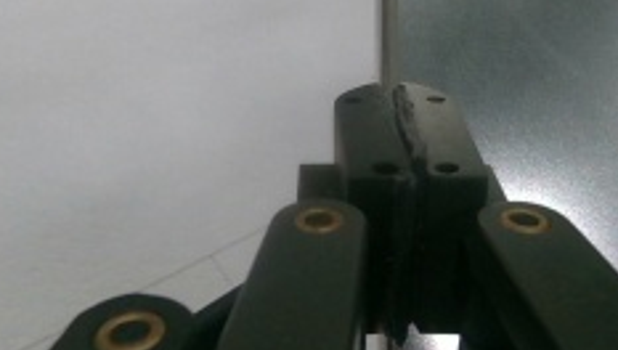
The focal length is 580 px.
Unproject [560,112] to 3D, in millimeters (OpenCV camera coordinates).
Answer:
(67, -17, 149)

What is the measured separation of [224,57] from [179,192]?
0.089 meters

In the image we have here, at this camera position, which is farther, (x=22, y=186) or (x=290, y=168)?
(x=290, y=168)

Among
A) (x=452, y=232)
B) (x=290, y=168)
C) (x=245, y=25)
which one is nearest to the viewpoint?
(x=452, y=232)

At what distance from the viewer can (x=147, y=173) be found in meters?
0.242

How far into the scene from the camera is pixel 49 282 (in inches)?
8.07

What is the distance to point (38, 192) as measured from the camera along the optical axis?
228 millimetres

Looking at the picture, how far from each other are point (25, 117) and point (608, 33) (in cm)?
22.4

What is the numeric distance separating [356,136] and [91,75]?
207 millimetres

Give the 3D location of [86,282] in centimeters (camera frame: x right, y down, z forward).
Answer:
(-7.8, 3.8, 20.7)

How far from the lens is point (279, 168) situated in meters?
0.254

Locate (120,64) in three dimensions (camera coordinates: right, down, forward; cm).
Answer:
(-8.8, -5.2, 28.0)

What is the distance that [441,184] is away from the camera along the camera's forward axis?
8.5cm

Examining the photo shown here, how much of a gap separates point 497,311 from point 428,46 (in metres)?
0.098

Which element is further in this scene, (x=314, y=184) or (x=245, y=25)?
(x=245, y=25)

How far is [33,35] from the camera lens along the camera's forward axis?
11.16 inches

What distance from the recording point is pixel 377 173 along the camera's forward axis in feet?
0.301

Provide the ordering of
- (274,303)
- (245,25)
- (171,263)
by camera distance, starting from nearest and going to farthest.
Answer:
1. (274,303)
2. (171,263)
3. (245,25)

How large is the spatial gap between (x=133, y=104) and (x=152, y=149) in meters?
0.028

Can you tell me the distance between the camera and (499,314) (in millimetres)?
71

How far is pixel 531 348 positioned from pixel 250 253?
0.558 feet

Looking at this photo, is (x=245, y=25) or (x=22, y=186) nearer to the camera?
(x=22, y=186)

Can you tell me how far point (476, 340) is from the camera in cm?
8.3
